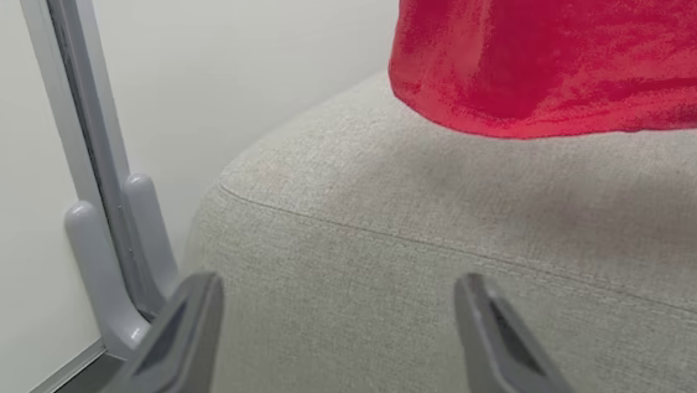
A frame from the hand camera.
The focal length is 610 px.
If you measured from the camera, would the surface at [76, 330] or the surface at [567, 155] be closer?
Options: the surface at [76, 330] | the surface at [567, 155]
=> the surface at [567, 155]
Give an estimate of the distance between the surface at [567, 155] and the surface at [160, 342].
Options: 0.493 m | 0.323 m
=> 0.323 m
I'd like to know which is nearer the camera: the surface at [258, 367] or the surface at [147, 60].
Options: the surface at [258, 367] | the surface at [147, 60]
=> the surface at [258, 367]
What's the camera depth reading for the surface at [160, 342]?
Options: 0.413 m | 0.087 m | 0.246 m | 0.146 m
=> 0.087 m
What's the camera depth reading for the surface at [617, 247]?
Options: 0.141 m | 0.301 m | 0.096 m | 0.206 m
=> 0.301 m
